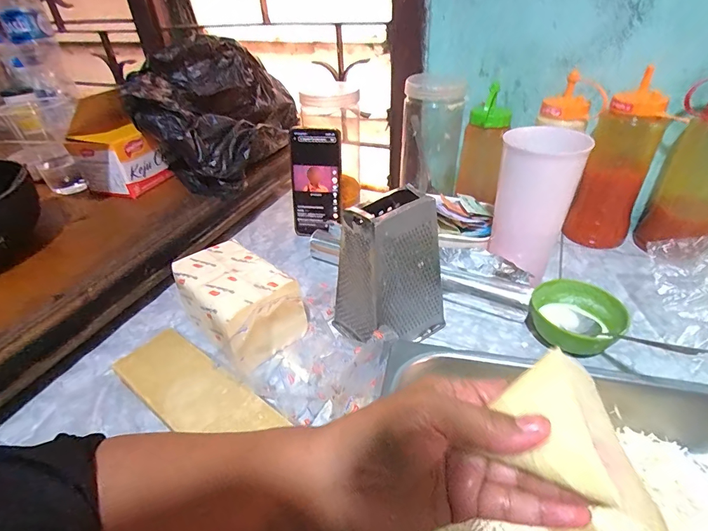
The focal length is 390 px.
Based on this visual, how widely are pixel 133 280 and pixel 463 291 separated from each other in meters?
0.406

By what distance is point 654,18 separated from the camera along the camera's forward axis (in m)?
0.480

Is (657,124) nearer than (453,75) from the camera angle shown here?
Yes

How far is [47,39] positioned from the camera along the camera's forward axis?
924mm

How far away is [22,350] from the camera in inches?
14.54

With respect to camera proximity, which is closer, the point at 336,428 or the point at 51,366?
the point at 336,428

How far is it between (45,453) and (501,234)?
0.486 metres

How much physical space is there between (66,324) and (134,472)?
0.244m

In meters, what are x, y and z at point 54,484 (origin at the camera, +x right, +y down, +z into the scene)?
(-0.200, 0.146, 0.261)

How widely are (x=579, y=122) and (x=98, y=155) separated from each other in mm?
672

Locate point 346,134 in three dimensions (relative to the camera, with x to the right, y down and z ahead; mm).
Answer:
(-15, -250, 743)

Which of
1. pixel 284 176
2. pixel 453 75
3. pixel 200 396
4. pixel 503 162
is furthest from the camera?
pixel 284 176

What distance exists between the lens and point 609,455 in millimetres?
186

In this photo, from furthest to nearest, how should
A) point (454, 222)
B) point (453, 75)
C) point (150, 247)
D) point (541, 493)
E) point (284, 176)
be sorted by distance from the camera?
point (284, 176)
point (453, 75)
point (454, 222)
point (150, 247)
point (541, 493)

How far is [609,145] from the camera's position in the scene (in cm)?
52.1

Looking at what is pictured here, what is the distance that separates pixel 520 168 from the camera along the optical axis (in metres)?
0.424

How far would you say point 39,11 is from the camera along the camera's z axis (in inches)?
35.07

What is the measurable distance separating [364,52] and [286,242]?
1.273 feet

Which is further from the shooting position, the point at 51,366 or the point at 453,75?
the point at 453,75

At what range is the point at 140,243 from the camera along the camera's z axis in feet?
1.590

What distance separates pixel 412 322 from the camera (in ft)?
1.440

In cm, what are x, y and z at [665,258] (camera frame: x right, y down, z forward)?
(34.4, -0.8, 43.2)

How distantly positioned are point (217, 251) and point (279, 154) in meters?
0.282
